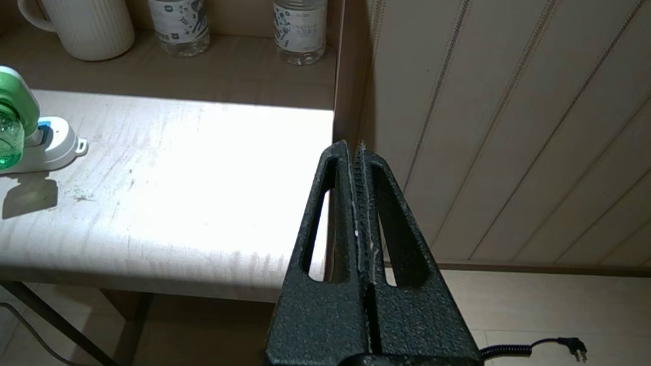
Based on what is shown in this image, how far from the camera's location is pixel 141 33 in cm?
59.4

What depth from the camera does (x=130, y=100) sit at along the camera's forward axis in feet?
1.624

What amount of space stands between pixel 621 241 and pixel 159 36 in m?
1.261

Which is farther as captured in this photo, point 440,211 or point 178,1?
point 440,211

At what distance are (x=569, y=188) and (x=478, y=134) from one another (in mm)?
313

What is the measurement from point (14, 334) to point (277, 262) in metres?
1.126

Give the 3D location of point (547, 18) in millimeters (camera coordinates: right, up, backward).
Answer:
(332, 247, -605)

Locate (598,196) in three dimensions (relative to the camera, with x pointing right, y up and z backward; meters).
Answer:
(0.648, -0.031, -0.970)

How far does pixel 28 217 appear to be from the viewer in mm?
381

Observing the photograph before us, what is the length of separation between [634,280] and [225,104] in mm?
1478

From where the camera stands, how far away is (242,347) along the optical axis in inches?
44.01

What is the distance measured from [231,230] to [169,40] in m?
0.310

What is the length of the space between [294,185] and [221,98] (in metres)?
0.172

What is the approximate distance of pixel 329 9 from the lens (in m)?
0.528

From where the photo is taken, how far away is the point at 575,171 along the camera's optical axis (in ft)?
2.943

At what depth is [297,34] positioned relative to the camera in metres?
0.524

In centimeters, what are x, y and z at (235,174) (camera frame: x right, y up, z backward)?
(-9.6, 0.9, -42.7)

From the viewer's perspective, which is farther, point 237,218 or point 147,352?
point 147,352

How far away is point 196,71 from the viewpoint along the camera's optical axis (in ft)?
1.789

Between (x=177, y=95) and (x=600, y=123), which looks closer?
(x=177, y=95)

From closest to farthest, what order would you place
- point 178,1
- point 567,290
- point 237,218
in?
point 237,218
point 178,1
point 567,290

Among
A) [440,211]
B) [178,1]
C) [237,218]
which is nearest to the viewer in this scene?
[237,218]

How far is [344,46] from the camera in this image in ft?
1.337
